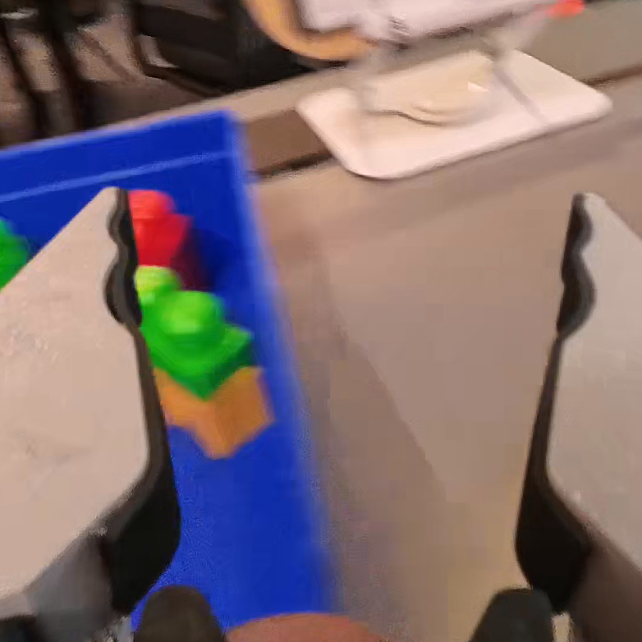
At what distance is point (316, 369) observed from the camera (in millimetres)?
358

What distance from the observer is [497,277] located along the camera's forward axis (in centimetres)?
38.7

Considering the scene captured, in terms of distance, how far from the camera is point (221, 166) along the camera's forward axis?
38.6cm

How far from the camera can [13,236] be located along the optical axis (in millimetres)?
370

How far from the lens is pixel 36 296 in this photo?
100 mm

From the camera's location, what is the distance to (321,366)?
35.9 centimetres

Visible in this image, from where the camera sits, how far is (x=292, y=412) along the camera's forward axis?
0.676 feet

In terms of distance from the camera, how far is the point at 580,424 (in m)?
0.08

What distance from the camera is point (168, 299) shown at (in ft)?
0.98
